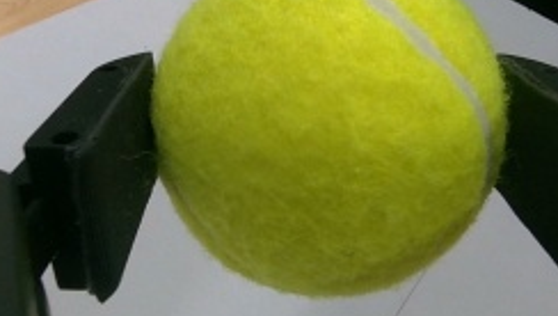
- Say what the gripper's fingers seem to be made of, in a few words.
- black plastic
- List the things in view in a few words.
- tennis ball, black gripper fingers, white surface
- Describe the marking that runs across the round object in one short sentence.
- A curved, pale grey-white line runs across it.
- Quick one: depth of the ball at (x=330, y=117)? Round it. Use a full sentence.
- Judging by eye, the ball at (x=330, y=117) is 6 centimetres from the camera.
